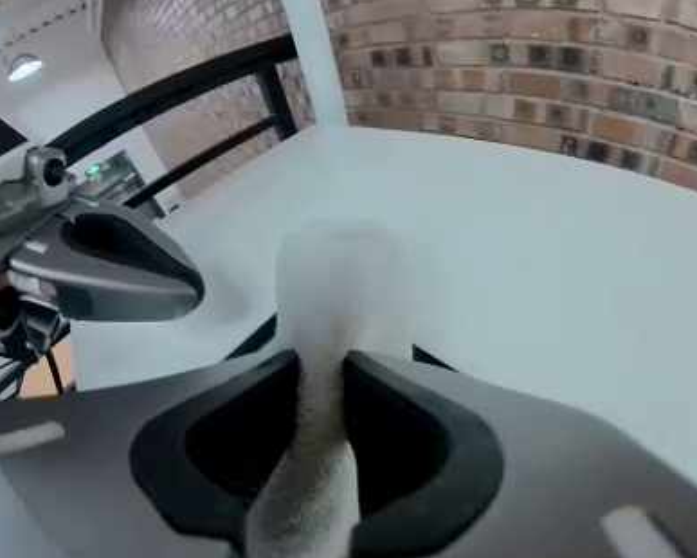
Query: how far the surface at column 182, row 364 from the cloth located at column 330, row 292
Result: 19 cm.
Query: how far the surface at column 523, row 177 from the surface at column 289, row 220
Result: 30 cm.
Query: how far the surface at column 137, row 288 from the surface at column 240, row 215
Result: 26 cm.
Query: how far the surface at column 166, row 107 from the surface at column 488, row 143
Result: 69 cm.
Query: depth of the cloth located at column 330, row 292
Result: 12 cm.
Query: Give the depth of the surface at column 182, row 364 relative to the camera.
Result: 22 cm.
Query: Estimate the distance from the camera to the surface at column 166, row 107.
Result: 47 cm.
